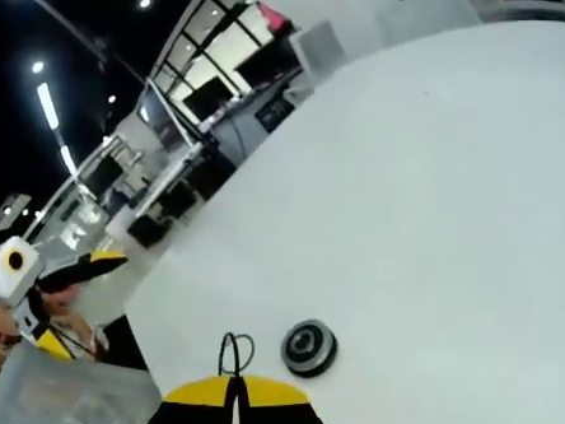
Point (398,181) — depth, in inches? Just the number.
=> 11.3
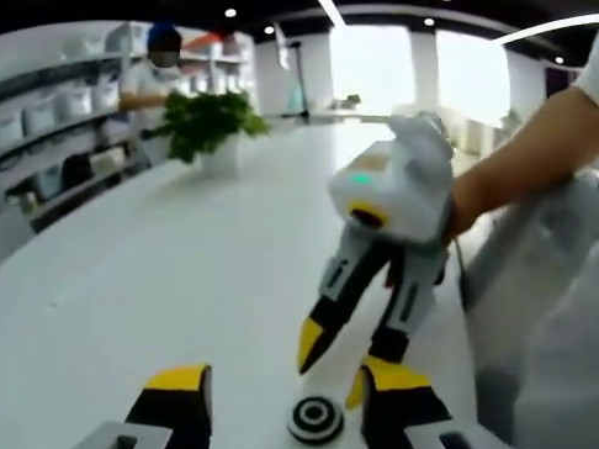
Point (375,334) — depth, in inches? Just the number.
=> 6.6
